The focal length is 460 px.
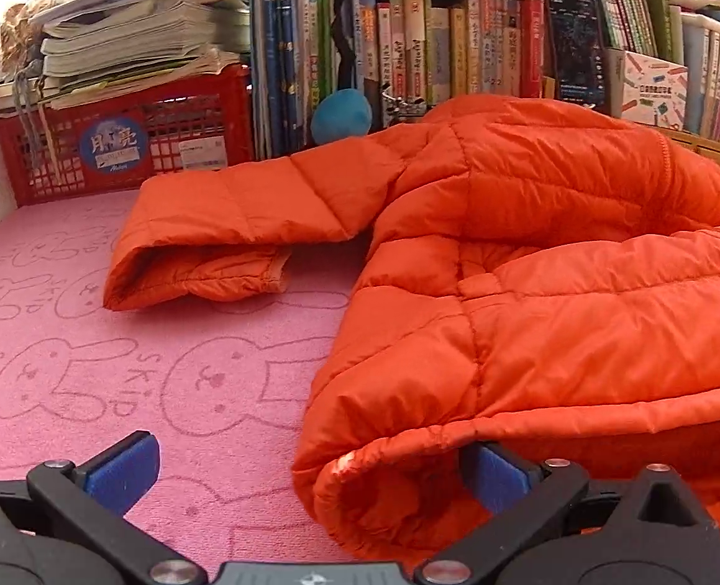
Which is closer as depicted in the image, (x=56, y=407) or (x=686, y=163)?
(x=56, y=407)

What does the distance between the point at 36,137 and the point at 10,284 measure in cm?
25.0

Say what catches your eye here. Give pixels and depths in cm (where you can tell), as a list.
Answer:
- red crate (128,140): 51.5 cm
- pink bunny-print mat (66,370): 24.8 cm
- orange puffy jacket (563,308)

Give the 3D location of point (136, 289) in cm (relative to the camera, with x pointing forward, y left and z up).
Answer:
(28.7, 15.0, 0.4)

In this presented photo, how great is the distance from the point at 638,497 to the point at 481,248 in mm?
213

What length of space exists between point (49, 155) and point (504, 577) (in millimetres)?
659

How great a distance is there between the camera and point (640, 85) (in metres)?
0.485

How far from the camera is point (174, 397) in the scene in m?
0.233

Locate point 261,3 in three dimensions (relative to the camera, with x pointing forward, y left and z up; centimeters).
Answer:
(45.1, 10.3, 33.5)

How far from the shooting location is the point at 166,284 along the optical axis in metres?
0.286

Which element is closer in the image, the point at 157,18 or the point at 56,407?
the point at 56,407

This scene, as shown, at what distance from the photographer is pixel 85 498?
2.80 inches

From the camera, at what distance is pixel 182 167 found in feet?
1.754

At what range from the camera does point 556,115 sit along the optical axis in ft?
0.968

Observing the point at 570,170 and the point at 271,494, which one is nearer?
the point at 271,494

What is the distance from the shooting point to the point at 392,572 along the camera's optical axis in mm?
59

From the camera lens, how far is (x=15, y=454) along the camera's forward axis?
0.616ft

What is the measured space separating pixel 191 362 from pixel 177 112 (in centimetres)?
37.5
